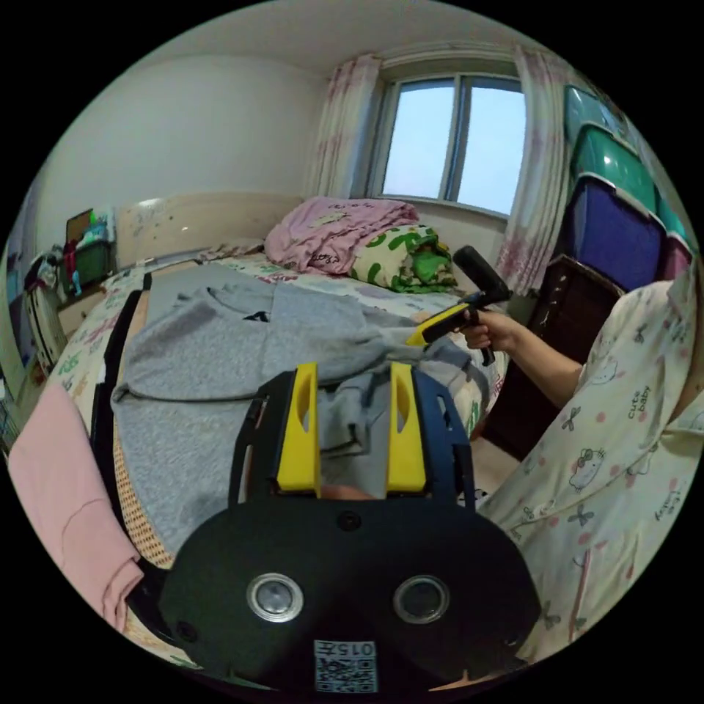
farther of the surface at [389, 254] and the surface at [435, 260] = surface at [435, 260]
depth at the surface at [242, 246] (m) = 1.93
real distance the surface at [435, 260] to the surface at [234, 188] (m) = 2.89
